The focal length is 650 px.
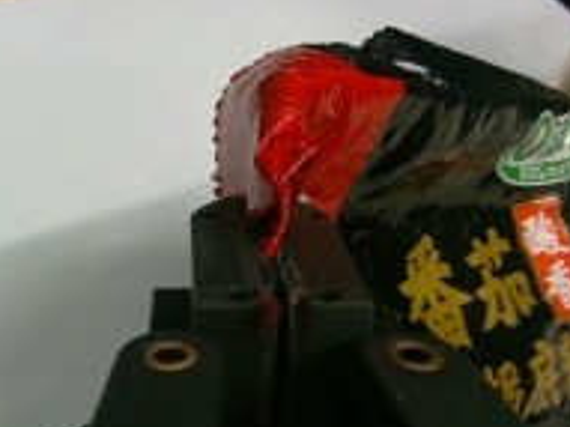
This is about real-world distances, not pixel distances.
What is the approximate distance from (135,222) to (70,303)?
0.147 feet

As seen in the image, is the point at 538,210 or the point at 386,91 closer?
the point at 386,91

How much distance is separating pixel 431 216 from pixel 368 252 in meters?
0.023

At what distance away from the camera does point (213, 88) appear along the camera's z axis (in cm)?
31.5

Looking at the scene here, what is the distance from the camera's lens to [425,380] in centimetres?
7.1

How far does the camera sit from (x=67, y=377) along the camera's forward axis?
0.651ft

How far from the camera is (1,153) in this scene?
0.802 ft

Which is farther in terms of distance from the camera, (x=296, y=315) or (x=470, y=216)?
(x=470, y=216)

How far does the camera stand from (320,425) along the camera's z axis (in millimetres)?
82

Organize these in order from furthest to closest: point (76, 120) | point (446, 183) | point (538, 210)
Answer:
point (76, 120) > point (538, 210) > point (446, 183)

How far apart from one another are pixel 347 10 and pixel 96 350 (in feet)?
0.907

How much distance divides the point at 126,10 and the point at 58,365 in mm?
202

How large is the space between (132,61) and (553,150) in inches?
7.97

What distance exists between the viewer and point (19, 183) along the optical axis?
0.783 feet

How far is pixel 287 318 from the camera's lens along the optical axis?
81 millimetres

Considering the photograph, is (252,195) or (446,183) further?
(446,183)

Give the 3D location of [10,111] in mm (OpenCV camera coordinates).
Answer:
(-114, -43, 259)

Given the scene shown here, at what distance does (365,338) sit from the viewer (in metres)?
0.078

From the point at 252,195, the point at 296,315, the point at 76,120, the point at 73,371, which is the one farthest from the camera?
the point at 76,120

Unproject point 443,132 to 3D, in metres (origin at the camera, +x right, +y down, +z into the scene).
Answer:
(0.032, -0.016, 0.139)

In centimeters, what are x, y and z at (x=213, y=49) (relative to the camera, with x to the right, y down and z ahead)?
(-3.8, -8.4, 33.4)

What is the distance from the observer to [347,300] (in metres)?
0.080
